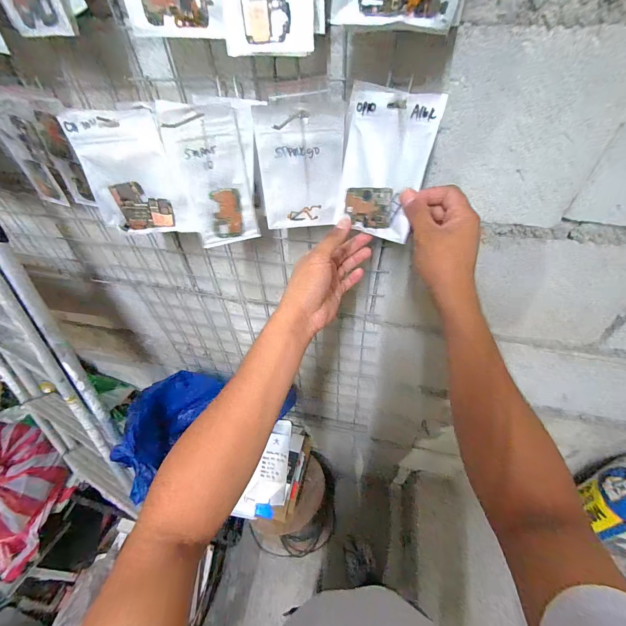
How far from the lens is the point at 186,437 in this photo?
31.7cm

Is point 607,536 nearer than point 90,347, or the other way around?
point 607,536

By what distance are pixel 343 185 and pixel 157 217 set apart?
268 mm

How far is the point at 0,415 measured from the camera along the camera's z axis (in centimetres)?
92.1

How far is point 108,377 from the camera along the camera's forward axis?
1.11 metres

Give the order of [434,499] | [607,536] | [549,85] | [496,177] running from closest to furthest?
[549,85]
[496,177]
[607,536]
[434,499]

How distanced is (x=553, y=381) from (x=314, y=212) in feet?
2.05

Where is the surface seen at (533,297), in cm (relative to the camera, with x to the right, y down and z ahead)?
(37.3, -2.7, 50.9)

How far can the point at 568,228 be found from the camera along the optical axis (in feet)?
1.40

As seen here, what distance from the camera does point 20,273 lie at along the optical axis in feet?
1.73

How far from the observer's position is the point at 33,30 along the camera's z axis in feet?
1.12

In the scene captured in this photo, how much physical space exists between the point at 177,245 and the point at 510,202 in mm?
577

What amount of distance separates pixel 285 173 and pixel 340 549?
1.39 metres

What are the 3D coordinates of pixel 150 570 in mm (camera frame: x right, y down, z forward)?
(-135, 215, 251)

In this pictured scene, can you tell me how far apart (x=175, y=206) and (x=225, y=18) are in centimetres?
21.5

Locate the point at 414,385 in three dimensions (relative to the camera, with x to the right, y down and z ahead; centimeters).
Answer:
(28.2, 20.1, 83.4)

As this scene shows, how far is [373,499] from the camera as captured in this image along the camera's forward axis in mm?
1251

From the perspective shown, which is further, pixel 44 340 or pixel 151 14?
pixel 44 340

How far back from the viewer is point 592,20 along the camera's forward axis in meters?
0.28

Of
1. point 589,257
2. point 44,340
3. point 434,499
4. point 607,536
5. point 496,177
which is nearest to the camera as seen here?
point 496,177

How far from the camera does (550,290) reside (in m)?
0.49

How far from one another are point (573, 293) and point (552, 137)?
264 mm

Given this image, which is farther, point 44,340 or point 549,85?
point 44,340
